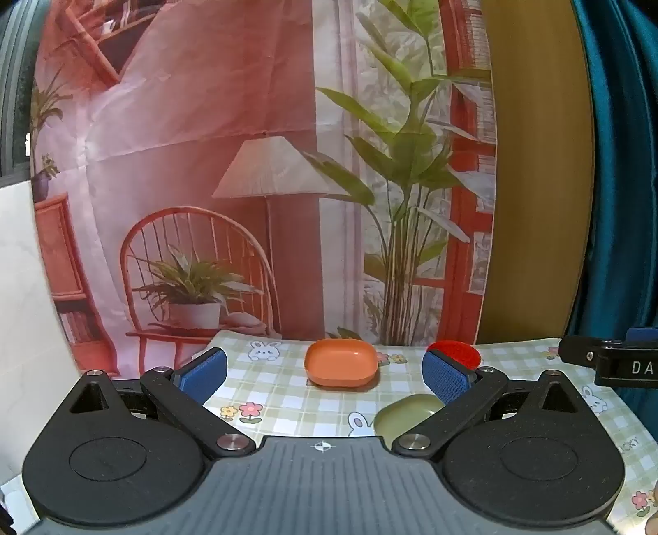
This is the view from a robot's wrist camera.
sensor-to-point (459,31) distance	463 millimeters.
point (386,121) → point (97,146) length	682 millimeters.
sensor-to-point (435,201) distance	617 millimeters.
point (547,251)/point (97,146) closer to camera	Point (97,146).
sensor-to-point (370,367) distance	609 millimeters.
